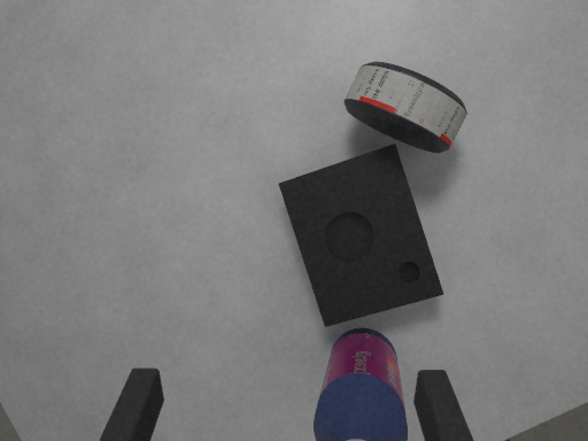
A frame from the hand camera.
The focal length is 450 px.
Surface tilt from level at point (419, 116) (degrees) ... 17°
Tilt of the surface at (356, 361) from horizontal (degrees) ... 90°
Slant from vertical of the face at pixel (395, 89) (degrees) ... 77°
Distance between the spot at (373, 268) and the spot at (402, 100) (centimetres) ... 12.9 cm
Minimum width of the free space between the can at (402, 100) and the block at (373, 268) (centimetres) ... 0.7 cm
